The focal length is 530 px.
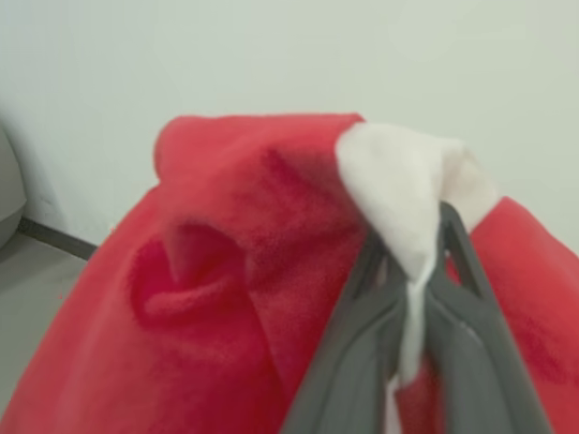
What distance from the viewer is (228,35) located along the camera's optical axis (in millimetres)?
695

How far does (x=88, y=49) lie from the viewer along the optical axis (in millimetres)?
878

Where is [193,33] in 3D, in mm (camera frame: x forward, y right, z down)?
(729, -123, -242)

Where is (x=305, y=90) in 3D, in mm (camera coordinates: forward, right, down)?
(657, 20, -155)

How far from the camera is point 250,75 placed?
2.296ft

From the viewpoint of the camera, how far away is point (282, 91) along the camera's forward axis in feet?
2.23

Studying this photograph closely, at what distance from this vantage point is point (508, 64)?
49.2 centimetres

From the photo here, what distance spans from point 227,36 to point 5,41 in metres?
0.52

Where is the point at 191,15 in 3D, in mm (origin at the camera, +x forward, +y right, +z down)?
(717, -125, -262)

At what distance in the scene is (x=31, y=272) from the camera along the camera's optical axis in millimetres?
1133

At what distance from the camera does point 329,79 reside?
0.63 meters

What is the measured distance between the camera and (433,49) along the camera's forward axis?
533 mm

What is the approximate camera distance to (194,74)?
0.76 m
